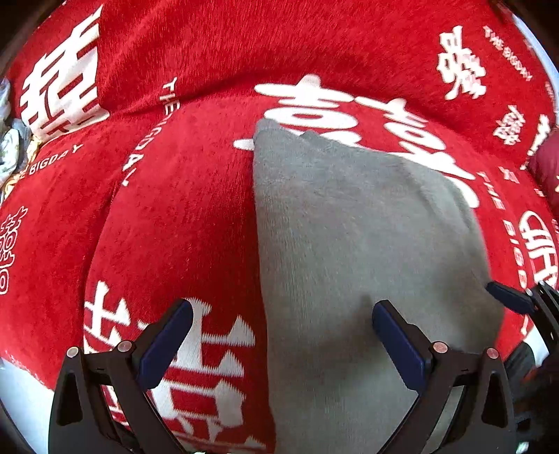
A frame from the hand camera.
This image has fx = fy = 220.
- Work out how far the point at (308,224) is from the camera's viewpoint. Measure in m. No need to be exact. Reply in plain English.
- The point at (308,224) sits 0.13 m from the camera.
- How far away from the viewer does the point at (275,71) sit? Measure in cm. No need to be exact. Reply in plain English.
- The point at (275,71) is at a depth of 28 cm.
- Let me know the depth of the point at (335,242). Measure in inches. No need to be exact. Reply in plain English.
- The depth of the point at (335,242) is 5 in.
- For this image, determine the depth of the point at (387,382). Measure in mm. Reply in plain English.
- The camera sees the point at (387,382) at a depth of 93 mm.
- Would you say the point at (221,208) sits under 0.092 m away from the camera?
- no
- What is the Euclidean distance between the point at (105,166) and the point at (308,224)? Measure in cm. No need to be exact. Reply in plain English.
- Measured in 3D, the distance from the point at (105,166) to the point at (308,224) is 33 cm.
